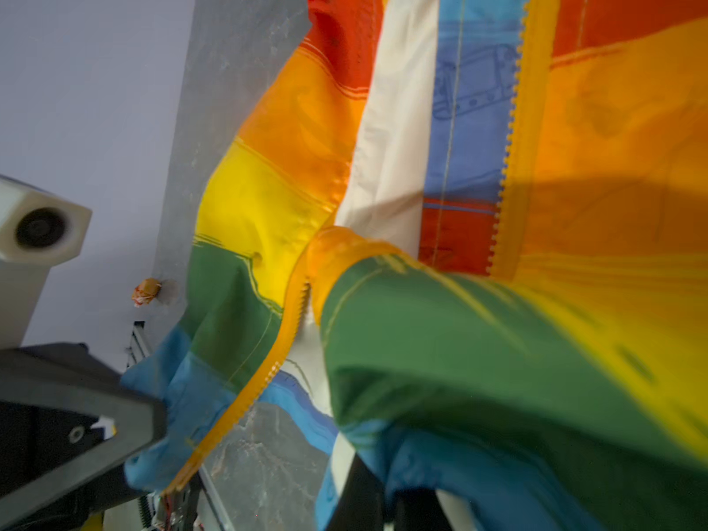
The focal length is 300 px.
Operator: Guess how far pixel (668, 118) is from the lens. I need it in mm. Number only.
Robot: 59
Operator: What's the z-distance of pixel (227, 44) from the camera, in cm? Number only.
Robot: 37.4
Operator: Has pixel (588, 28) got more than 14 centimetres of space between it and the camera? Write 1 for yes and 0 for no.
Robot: 0
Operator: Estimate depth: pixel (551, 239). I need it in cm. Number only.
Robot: 7.7
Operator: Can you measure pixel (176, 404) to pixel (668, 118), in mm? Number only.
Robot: 196
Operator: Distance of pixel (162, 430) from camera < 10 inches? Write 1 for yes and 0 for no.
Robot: 1
